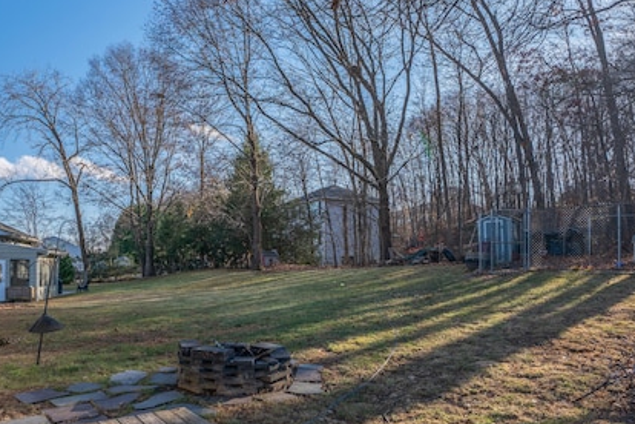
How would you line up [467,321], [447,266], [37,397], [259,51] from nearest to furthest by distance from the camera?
[37,397], [467,321], [447,266], [259,51]

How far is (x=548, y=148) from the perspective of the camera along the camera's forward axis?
66.3 feet

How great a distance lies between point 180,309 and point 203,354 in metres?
6.47

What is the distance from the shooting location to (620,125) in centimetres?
1598

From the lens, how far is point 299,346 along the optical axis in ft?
20.8

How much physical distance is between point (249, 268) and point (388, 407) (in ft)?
69.1

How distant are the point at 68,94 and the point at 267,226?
12.4 meters

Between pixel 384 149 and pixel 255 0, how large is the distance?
273 inches

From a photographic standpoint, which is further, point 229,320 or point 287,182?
point 287,182

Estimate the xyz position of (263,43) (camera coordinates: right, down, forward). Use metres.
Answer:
(-2.07, -6.24, 19.40)

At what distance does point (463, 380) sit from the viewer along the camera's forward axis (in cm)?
485

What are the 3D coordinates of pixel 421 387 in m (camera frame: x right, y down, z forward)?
(0.86, 1.49, 4.65)

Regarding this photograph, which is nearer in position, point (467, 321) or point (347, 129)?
point (467, 321)

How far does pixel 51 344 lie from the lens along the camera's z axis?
23.2ft

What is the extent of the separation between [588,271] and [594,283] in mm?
1529

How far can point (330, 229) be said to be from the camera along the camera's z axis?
27.6 m

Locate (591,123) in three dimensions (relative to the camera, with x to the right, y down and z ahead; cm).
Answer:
(691, -227, 1422)

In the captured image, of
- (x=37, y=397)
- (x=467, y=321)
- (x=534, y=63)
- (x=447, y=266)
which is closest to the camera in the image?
(x=37, y=397)

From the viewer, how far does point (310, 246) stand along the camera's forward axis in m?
27.3

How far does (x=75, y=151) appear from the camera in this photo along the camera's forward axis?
2663 cm

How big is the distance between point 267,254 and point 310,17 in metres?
11.5

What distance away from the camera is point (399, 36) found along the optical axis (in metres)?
16.2

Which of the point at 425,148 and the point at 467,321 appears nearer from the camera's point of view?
the point at 467,321
